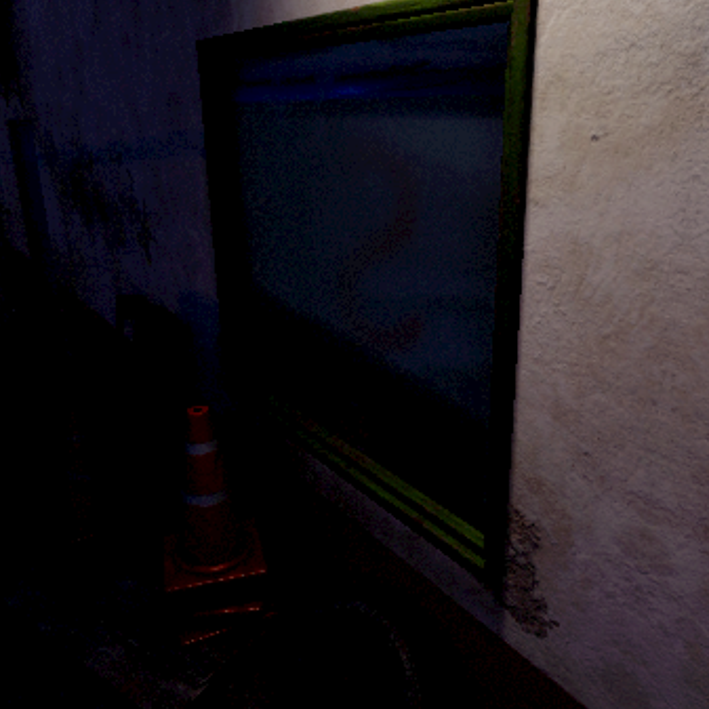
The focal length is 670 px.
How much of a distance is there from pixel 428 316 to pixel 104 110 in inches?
114

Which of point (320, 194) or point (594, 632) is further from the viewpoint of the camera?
point (320, 194)

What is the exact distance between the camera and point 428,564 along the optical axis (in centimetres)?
225

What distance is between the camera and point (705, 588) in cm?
145

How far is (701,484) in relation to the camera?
4.58 feet

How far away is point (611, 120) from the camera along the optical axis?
1356 mm

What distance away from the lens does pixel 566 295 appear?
1547mm

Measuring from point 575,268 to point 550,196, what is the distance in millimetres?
171

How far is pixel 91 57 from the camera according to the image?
3905 millimetres

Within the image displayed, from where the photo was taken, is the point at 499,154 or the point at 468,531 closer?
the point at 499,154

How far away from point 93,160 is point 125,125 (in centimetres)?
77

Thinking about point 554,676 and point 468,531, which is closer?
point 554,676

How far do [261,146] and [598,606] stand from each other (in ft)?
6.42

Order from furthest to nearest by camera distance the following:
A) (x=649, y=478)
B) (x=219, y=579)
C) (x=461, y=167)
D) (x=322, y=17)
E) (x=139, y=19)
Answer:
(x=139, y=19) → (x=219, y=579) → (x=322, y=17) → (x=461, y=167) → (x=649, y=478)

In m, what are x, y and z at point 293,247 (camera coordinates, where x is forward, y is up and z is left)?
(2.59, 0.42, 0.24)

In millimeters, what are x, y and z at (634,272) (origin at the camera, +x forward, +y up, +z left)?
(1399, 172, -574)

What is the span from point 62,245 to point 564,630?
16.8ft

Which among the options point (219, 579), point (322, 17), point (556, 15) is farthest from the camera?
point (219, 579)

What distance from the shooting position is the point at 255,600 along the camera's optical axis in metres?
2.91

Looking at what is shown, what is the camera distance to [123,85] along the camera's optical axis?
3.57m

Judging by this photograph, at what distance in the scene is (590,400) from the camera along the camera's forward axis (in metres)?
1.57

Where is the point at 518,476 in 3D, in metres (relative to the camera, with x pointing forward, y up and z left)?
(1.81, -0.32, -0.43)

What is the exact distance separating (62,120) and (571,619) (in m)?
4.66
